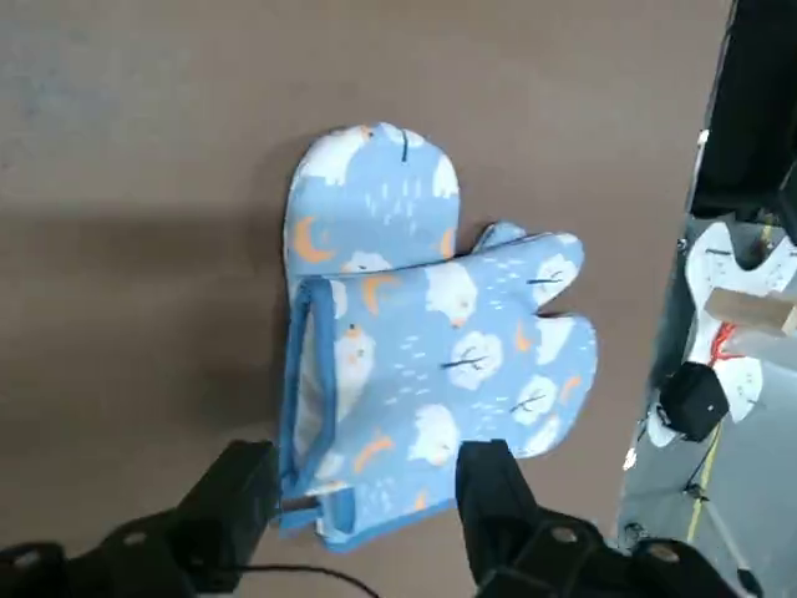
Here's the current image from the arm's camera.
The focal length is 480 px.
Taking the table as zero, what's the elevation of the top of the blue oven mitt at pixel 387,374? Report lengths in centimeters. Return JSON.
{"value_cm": 5.5}
